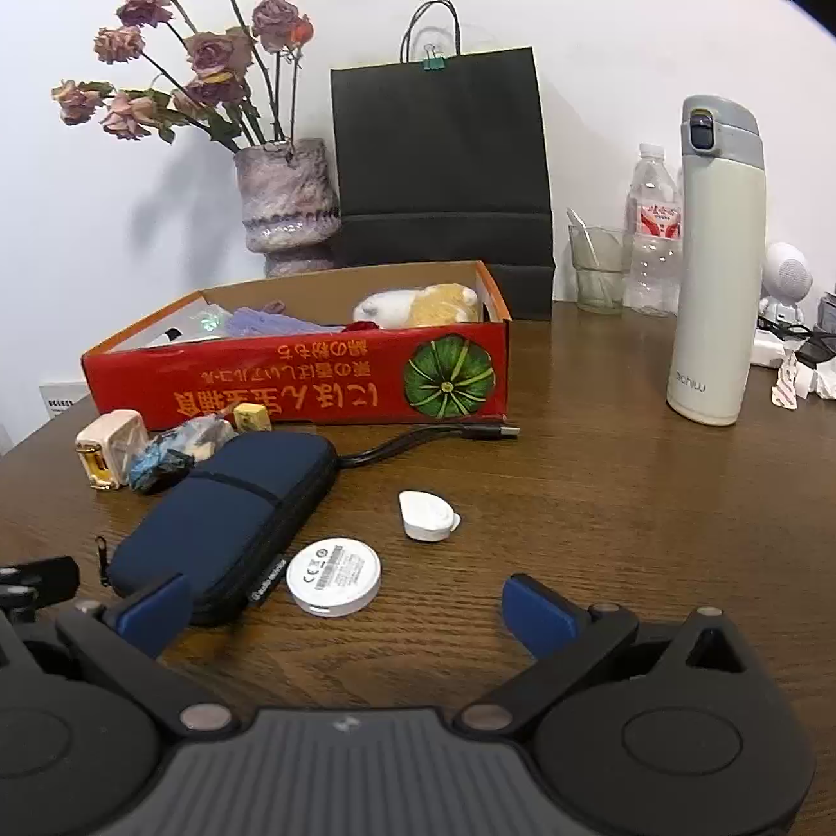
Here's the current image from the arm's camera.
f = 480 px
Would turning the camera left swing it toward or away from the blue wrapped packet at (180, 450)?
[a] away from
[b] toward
b
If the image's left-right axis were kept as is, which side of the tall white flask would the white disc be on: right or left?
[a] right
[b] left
b
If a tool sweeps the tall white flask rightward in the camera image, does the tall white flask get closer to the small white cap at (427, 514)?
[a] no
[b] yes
a
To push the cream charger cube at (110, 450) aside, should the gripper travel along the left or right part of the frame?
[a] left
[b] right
a
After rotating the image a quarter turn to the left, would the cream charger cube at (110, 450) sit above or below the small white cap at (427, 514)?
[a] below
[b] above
a
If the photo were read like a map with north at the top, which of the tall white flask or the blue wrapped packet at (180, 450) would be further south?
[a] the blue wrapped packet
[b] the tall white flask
a
